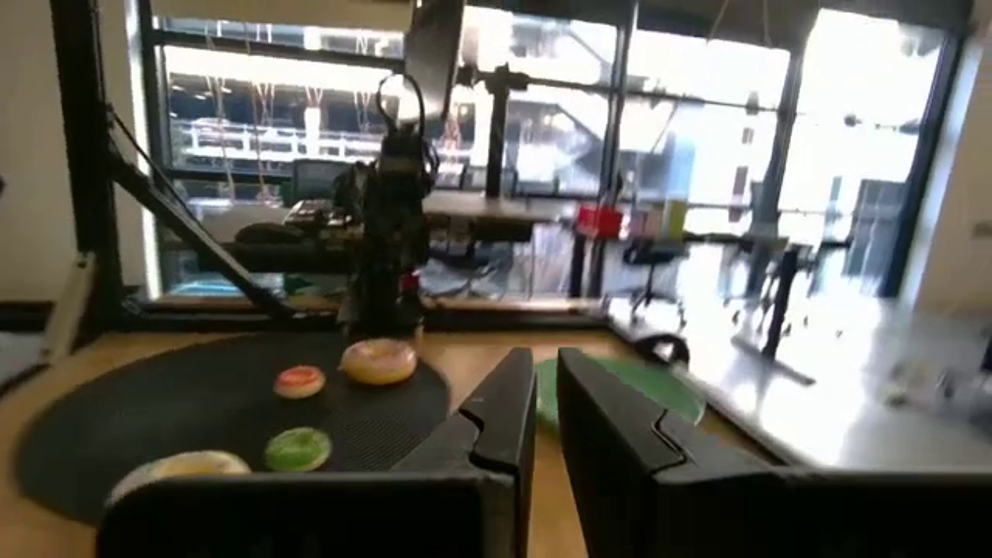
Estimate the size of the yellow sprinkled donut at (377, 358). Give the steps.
Actual span: about 8.4 cm
Edge pixels: (341, 361), (416, 361)
Apparent span = 416 - 341 = 75 px
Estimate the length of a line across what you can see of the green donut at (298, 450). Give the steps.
Actual span: about 5.1 cm
Edge pixels: (265, 449), (330, 449)
Apparent span = 330 - 265 = 65 px
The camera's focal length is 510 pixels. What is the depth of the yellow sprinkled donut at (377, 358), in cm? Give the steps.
Depth = focal length * actual span / apparent span = 510 * 8.4 / 75 = 57.1 cm
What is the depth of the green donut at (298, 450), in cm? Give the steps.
Depth = focal length * actual span / apparent span = 510 * 5.1 / 65 = 40.0 cm
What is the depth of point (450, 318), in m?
0.80
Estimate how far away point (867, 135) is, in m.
4.02
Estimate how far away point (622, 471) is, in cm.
6.7
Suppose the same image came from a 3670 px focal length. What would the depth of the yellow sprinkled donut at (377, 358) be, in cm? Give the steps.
Depth = focal length * actual span / apparent span = 3670 * 8.4 / 75 = 411.0 cm
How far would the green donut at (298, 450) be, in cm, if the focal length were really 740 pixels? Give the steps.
Depth = focal length * actual span / apparent span = 740 * 5.1 / 65 = 58.1 cm
